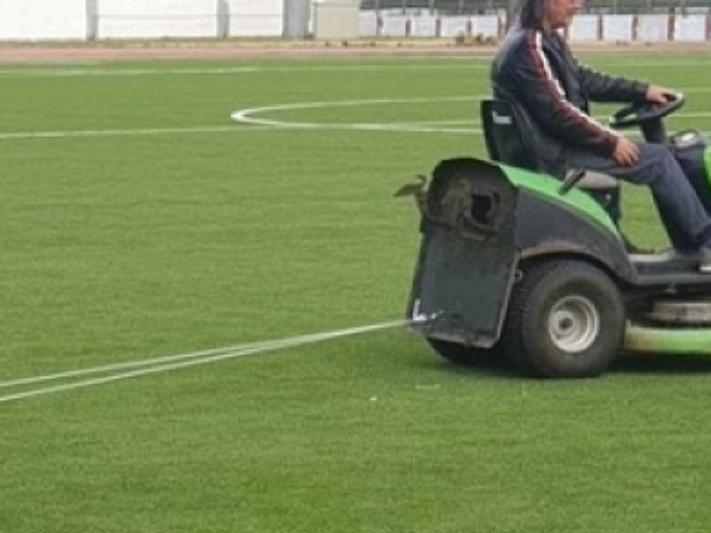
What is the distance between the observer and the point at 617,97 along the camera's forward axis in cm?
1078

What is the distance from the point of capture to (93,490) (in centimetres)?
816

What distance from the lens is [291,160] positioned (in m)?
22.5

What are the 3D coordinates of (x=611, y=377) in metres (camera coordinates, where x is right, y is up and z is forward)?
(1.00, -0.44, 10.38)

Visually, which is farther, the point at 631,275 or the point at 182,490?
the point at 631,275

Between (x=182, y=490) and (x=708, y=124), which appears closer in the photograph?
(x=182, y=490)

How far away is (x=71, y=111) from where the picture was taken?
31087 mm

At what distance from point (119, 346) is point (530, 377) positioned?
194 centimetres

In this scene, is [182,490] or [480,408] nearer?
[182,490]

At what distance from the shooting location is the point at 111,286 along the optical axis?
13.4m

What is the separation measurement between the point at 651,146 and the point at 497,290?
0.91 m

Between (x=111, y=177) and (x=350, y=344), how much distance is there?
935cm

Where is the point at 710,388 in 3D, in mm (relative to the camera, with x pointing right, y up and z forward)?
(1362, -470, 10211)

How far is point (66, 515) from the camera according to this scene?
7766 millimetres

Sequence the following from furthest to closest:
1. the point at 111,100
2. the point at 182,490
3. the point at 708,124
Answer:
the point at 111,100 → the point at 708,124 → the point at 182,490

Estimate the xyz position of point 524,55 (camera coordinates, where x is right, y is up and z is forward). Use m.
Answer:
(0.66, 0.83, 10.41)

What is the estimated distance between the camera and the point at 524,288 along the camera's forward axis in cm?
1014

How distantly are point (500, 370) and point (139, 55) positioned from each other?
48.0 metres

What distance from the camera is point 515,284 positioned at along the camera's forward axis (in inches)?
400

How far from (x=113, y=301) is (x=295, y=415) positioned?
11.1 feet

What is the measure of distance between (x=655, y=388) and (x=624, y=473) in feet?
5.75

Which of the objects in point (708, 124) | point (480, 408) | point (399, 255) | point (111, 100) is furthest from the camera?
point (111, 100)

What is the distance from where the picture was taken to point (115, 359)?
10912mm
